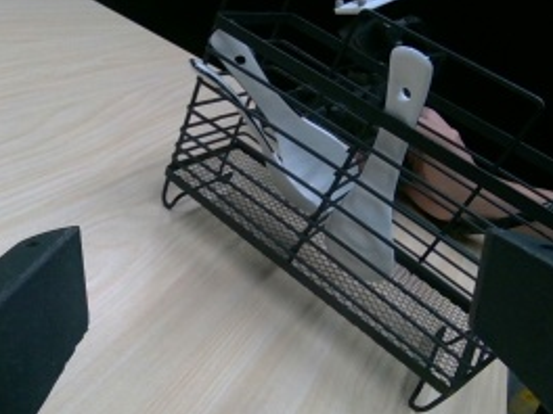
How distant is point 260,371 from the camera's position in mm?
225

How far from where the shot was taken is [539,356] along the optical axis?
0.270 ft

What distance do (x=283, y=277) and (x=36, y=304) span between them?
22.3 cm

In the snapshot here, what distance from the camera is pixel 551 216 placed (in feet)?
0.579

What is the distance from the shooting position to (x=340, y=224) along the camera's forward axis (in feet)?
0.784

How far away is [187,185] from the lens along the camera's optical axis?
26.9 centimetres

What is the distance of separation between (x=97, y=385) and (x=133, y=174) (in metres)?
0.163

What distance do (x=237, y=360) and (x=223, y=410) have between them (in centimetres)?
2.9

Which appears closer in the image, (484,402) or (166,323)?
(166,323)

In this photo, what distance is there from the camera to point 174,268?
25.6 centimetres

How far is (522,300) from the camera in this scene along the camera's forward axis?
0.086m

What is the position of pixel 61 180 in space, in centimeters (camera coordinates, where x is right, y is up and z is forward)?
(-13.7, 1.7, 27.7)

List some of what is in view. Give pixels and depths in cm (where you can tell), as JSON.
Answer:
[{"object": "flat spatula-like handle", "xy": [401, 103], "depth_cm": 19.2}, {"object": "wire basket", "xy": [382, 270]}]

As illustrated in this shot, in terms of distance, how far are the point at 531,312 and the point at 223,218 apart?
0.637 ft

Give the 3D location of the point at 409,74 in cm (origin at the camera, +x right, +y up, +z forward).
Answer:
(5.1, 5.2, 18.2)

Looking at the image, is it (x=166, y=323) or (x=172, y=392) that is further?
(x=166, y=323)

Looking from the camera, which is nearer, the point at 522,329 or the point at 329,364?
the point at 522,329

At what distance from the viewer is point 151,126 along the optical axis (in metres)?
0.375
